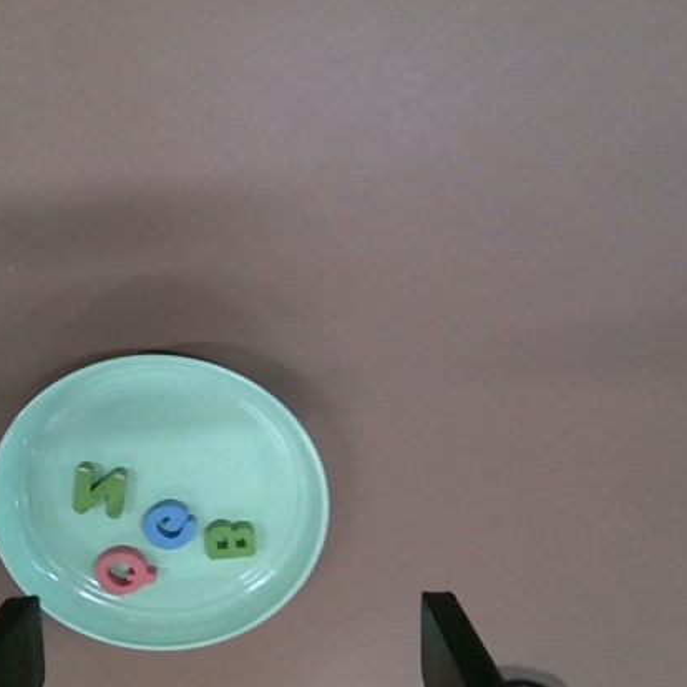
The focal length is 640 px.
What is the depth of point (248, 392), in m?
0.37
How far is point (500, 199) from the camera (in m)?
0.35
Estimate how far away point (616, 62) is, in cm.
33.4
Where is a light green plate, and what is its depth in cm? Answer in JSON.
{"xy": [201, 438], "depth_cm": 38.5}
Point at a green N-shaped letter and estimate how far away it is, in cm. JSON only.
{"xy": [107, 492], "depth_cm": 38.7}
